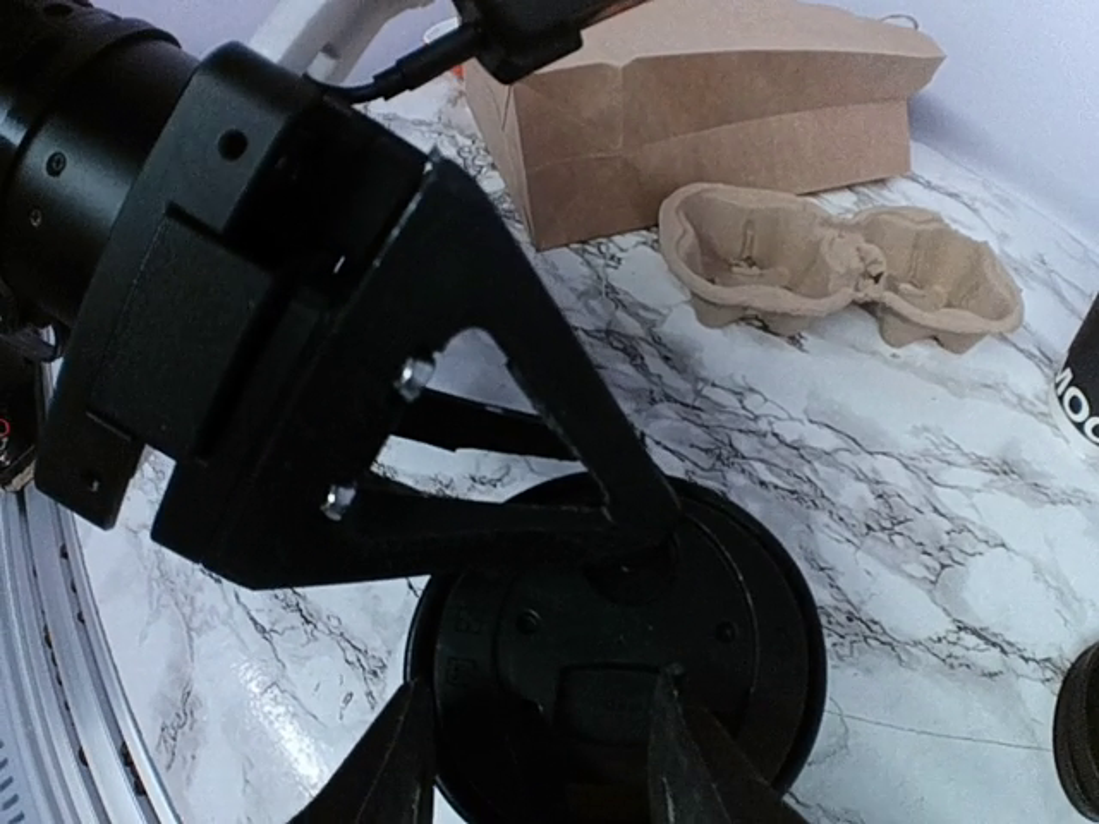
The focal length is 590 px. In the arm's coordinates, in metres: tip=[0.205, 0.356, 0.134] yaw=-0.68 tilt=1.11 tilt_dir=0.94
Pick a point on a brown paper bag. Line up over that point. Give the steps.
Brown paper bag: at (780, 95)
Where the gripper would land: (550, 719)
Offset right in the image: about 0.155 m
Offset up in the image: about 0.333 m
Image right, in the arm's axes = (cos(yaw), sin(yaw)) = (cos(-0.68), sin(-0.68)) = (0.778, -0.629)
Image up, in the arm's axes = (-sin(yaw), cos(yaw)) = (0.629, 0.778)
Move = offset right * image right + offset up * image up = 0.155 * (0.778, -0.629) + 0.333 * (0.629, 0.778) = (0.330, 0.162) m
Goal = tip + move = (0.205, 0.356) + (0.330, 0.162) = (0.535, 0.518) m
Length of the move = sqrt(0.330^2 + 0.162^2) = 0.368 m
Lined up before moving (within 0.02 m)? 0.368 >= 0.02, so no
